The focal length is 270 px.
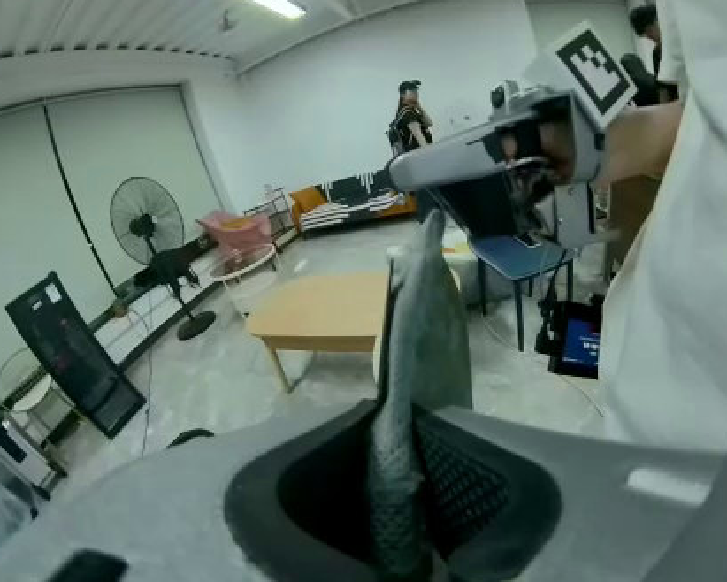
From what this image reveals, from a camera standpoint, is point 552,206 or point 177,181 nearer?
point 552,206

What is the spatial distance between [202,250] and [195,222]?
1.639 feet

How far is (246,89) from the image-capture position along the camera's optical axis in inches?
131.39

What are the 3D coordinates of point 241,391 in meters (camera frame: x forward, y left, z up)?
(1.533, 0.745, -0.621)

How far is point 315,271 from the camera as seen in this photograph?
2.77 metres

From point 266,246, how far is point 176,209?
0.93 meters

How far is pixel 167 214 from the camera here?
2.10 meters

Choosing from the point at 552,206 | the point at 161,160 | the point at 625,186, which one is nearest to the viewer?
the point at 552,206

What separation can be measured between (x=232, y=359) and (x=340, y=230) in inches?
96.05

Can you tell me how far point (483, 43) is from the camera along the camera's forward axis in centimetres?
232.6

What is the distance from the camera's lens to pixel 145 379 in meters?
1.87

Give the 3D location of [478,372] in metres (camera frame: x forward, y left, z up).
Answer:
(1.208, -0.551, -0.403)

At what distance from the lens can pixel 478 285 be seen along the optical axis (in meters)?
1.48

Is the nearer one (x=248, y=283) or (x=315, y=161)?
(x=248, y=283)

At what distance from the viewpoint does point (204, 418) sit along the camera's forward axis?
1405mm

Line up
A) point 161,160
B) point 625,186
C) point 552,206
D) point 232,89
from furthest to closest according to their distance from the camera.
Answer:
1. point 232,89
2. point 161,160
3. point 625,186
4. point 552,206

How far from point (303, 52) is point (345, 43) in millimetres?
639

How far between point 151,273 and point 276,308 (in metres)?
2.36

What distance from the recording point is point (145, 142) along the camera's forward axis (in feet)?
7.83

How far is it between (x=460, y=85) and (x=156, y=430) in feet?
14.77

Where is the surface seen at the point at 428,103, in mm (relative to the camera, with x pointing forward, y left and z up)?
(2913, -825, 2432)

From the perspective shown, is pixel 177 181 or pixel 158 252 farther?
pixel 177 181

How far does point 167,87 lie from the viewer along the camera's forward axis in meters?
2.47
